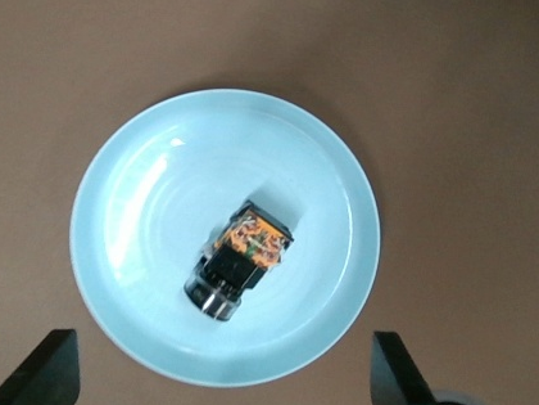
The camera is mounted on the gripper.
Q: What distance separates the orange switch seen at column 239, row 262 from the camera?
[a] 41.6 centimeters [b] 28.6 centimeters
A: b
